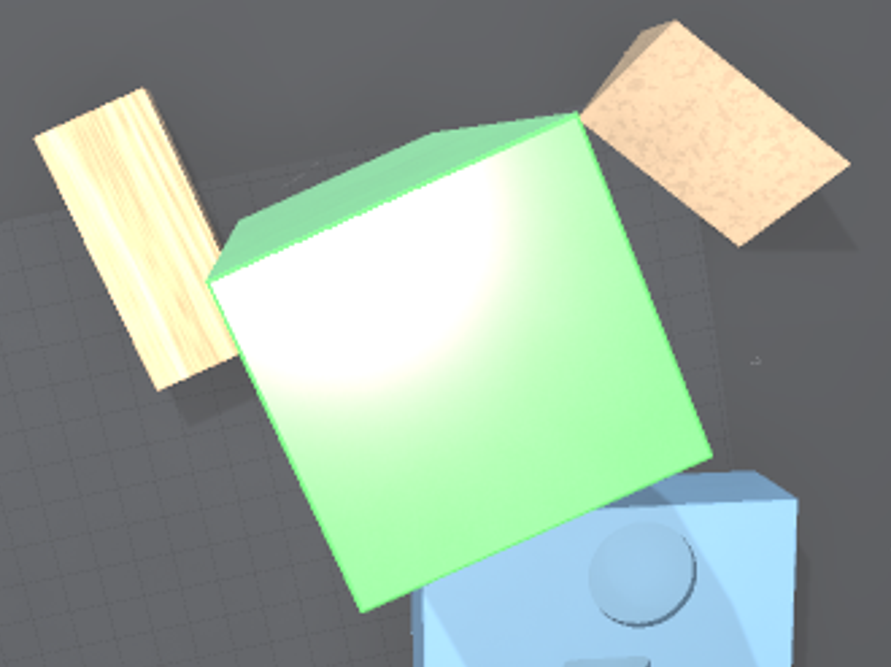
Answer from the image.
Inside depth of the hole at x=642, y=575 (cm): 0.5
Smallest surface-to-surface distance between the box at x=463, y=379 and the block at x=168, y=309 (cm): 0.9
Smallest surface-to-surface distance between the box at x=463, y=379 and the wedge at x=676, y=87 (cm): 4.8
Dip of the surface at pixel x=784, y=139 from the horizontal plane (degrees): 48
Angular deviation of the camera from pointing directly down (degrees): 10
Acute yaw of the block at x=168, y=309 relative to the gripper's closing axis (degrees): 67
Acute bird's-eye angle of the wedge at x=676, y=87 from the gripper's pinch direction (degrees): 37
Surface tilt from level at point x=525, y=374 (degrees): 0
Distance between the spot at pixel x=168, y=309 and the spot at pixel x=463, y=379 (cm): 22.7
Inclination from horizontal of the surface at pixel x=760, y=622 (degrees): 0
